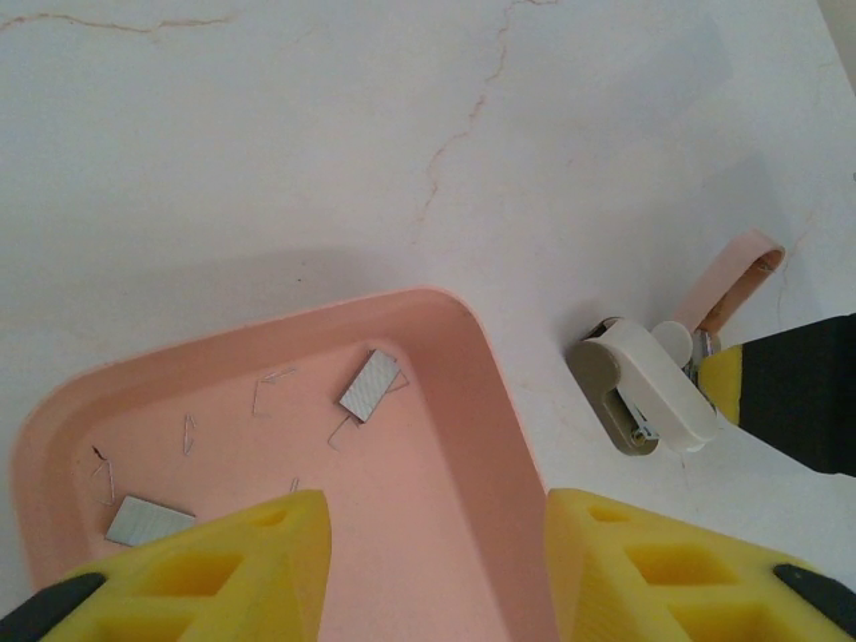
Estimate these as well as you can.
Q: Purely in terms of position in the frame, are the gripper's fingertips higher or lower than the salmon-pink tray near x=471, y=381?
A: lower
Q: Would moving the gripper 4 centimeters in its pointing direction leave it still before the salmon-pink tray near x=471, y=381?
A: yes
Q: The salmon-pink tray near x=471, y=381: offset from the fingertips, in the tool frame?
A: 1.3 centimeters right, 2.7 centimeters down and 8.7 centimeters forward
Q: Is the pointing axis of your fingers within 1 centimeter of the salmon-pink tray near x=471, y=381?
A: no
